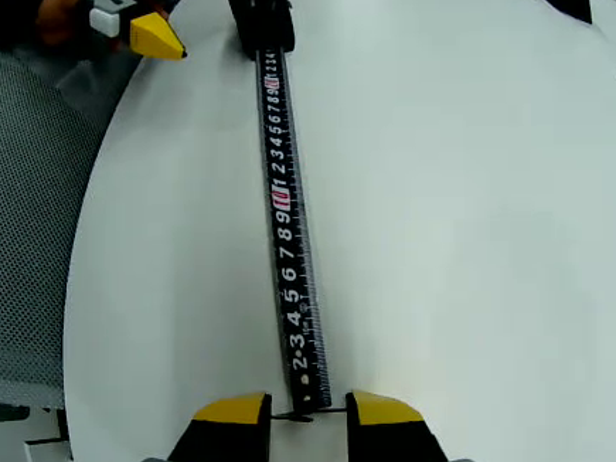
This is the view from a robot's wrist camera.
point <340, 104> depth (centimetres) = 19
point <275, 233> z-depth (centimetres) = 15
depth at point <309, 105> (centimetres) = 19
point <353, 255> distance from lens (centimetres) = 15
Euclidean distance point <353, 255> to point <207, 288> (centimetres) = 8
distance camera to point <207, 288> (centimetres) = 15
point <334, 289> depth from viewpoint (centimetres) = 14
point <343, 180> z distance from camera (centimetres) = 16
